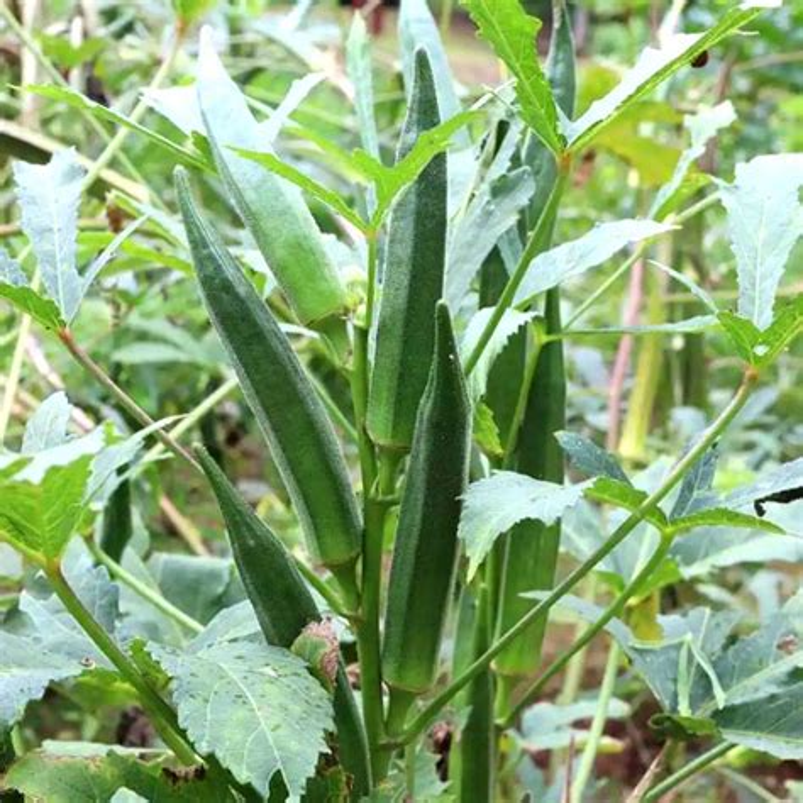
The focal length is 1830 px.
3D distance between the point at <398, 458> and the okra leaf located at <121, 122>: 140 mm
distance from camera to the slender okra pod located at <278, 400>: 590 mm
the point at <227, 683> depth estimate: 529 mm
